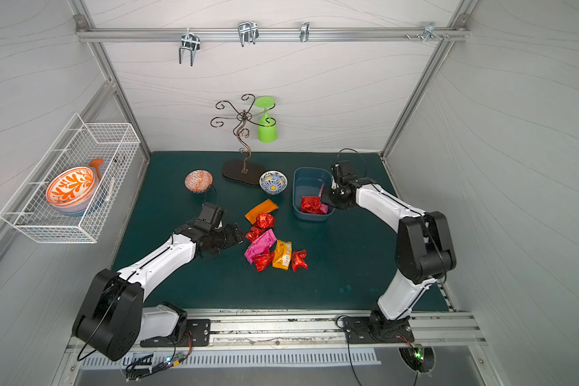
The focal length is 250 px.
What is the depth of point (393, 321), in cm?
63.3
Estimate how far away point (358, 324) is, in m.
0.761
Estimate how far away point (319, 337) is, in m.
0.746
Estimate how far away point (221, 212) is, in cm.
71.4
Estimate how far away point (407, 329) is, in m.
0.753
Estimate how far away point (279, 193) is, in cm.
106.3
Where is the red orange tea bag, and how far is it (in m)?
(264, 220), 0.968 m
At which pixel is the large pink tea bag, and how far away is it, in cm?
(266, 240), 90.7 cm
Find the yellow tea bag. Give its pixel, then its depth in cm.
(282, 254), 87.9 cm
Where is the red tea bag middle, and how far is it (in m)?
(254, 232), 0.942 m
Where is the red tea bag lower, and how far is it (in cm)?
(263, 260), 86.5 cm
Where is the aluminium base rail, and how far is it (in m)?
(286, 329), 0.767 m
